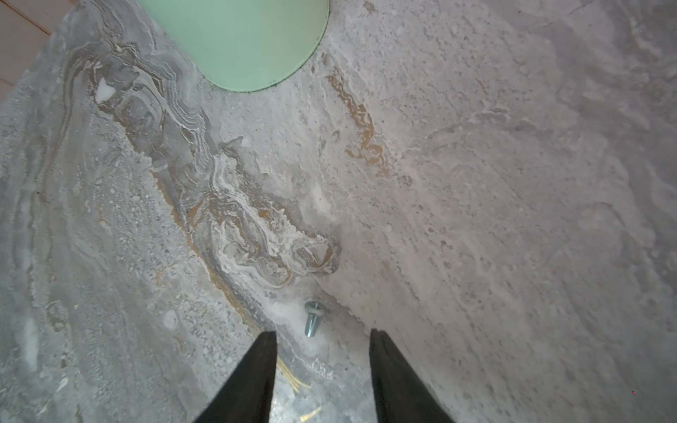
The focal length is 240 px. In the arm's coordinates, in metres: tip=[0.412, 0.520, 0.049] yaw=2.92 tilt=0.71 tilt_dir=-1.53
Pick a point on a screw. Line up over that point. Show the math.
Screw: pixel (313, 307)
Going straight down, the gripper lands at: (338, 325)
Error right in the image ≈ -0.014 m
Error up in the image ≈ 0.008 m
Image right, in the arm's axes = (cos(yaw), sin(yaw)) = (cos(2.92), sin(2.92)) = (-0.976, 0.220)
Image up, in the arm's axes = (-sin(yaw), cos(yaw)) = (-0.220, -0.976)
Move = error right × image right + error up × image up = -0.014 × (-0.976, 0.220) + 0.008 × (-0.220, -0.976) = (0.012, -0.011) m
Goal = tip + move = (0.412, 0.520) + (0.012, -0.011) = (0.424, 0.509) m
Length of the move = √(0.012² + (-0.011)²) = 0.016 m
Already lined up (within 0.02 m)? 0.016 < 0.02, so yes
